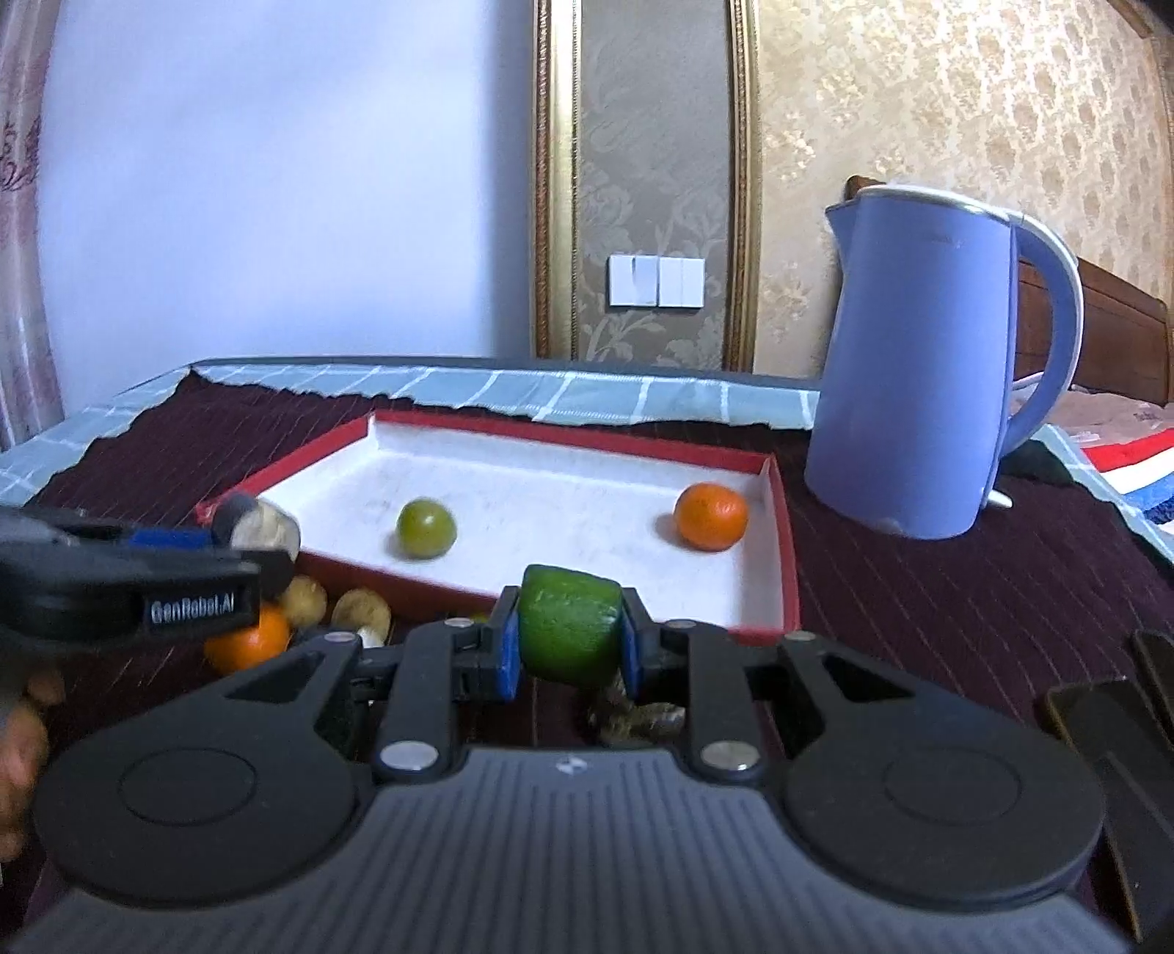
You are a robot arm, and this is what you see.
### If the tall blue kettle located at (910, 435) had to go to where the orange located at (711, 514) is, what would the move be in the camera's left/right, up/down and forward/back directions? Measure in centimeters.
left by 14.2 cm, down by 4.7 cm and back by 0.6 cm

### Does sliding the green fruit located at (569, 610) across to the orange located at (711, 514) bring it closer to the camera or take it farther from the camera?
farther

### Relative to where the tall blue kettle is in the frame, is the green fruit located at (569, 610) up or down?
down

